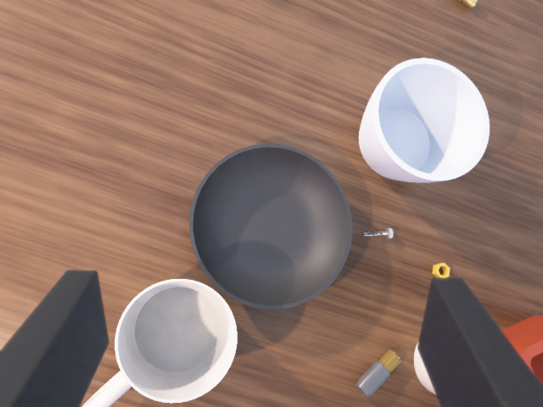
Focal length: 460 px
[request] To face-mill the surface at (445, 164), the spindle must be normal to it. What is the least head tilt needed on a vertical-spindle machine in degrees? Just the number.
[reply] 77
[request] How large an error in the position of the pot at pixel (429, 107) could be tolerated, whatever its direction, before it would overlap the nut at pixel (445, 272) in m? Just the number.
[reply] 0.077
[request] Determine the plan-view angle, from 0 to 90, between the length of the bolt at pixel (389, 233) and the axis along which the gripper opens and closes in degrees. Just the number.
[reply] 3
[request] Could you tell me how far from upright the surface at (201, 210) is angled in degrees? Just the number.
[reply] 37
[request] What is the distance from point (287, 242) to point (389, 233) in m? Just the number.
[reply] 0.093
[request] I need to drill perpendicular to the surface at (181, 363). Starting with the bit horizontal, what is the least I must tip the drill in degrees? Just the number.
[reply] 90
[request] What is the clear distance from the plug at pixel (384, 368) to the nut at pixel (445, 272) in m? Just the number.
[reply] 0.079
